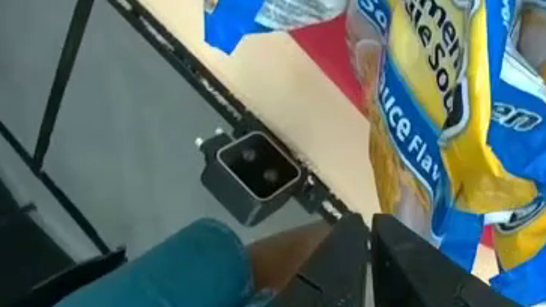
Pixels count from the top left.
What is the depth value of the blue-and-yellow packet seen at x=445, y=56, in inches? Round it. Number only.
5
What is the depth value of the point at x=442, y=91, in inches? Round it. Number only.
5
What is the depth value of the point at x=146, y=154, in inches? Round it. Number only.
71
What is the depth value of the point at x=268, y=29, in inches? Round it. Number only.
7
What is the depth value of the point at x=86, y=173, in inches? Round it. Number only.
82
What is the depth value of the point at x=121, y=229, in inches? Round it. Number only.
81
